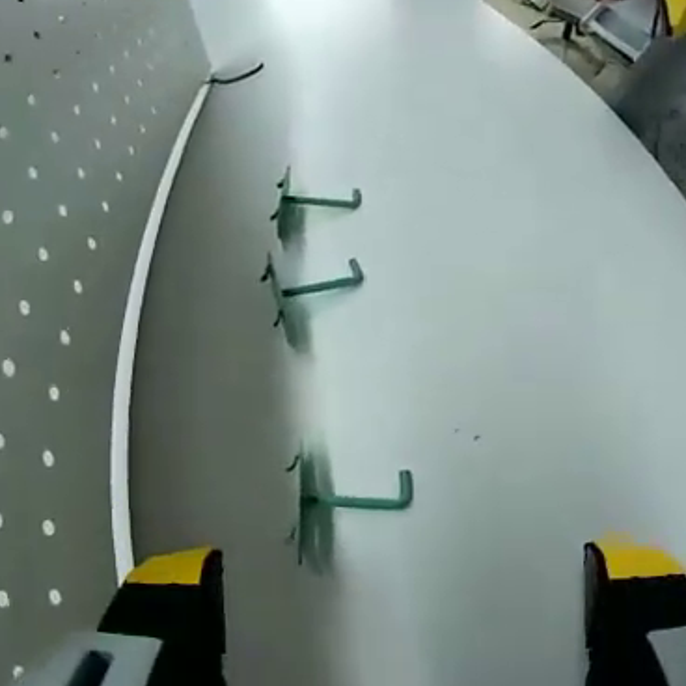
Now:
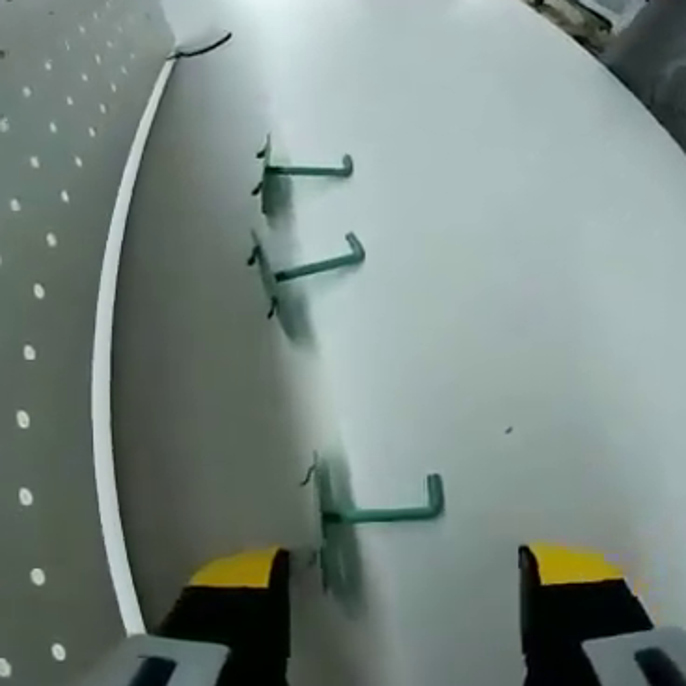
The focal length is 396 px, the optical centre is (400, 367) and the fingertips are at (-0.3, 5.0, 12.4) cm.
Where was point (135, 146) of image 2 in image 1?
[168, 168]
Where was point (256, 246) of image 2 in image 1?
[269, 266]
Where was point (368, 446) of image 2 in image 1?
[352, 442]
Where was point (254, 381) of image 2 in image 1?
[257, 380]
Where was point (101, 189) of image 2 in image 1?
[135, 208]
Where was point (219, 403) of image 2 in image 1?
[224, 397]
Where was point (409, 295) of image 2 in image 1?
[399, 314]
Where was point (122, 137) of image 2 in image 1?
[157, 157]
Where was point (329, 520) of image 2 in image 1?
[309, 503]
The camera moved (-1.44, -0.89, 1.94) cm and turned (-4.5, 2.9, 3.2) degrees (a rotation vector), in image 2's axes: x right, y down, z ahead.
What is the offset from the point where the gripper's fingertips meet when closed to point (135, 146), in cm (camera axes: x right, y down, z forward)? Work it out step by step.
Match in image 1: (168, 168)
Lens distortion: too large to triangulate
Depth by eye ≈ 18.2 cm
Right of the camera ≈ -17.1 cm
Down from the camera ≈ -14.3 cm
From the fingertips = (right, down, depth) - fingertips = (-17.1, -14.3, 18.2) - (-0.3, 5.0, 12.4) = (-16.8, -19.3, 5.8) cm
If I closed now, would that point be between the fingertips? no
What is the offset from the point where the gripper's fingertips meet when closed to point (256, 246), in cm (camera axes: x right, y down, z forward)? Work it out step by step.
Match in image 1: (269, 266)
Lens distortion: too large to triangulate
Depth by eye ≈ 15.0 cm
Right of the camera ≈ -5.9 cm
Down from the camera ≈ -5.0 cm
From the fingertips = (right, down, depth) - fingertips = (-5.9, -5.0, 15.0) - (-0.3, 5.0, 12.4) = (-5.6, -10.0, 2.6) cm
If I closed now, would that point be between the fingertips? no
